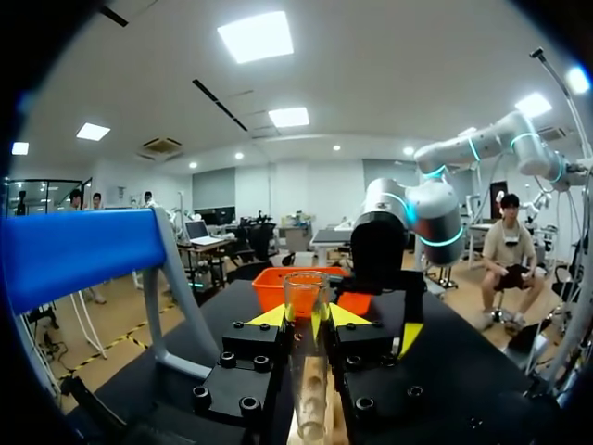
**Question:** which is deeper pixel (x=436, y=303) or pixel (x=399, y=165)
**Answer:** Pixel (x=399, y=165).

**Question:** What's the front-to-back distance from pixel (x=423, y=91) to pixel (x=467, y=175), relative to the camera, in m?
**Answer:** Approximately 2.74m.

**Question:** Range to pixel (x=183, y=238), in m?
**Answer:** Approximately 2.40m.

